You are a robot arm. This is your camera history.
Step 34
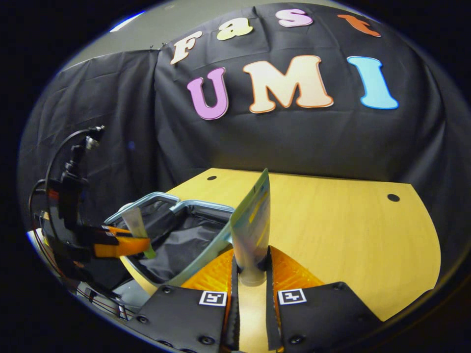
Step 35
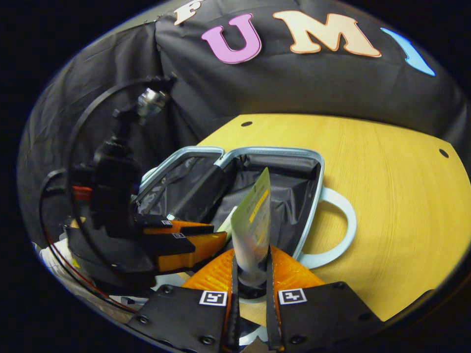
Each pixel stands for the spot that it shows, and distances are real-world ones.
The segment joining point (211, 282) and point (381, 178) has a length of 415 mm.
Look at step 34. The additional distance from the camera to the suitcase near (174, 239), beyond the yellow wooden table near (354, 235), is 132 mm.
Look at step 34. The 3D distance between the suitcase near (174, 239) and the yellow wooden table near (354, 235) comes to 524 mm.
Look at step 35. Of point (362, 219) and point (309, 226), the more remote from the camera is point (362, 219).
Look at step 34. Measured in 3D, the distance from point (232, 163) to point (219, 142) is 150 mm.
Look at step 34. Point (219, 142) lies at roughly 820 mm from the camera.
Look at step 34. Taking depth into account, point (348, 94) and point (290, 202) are 539 mm apart.
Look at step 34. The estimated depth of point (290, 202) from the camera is 508 mm.
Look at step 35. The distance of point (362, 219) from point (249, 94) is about 697 mm.
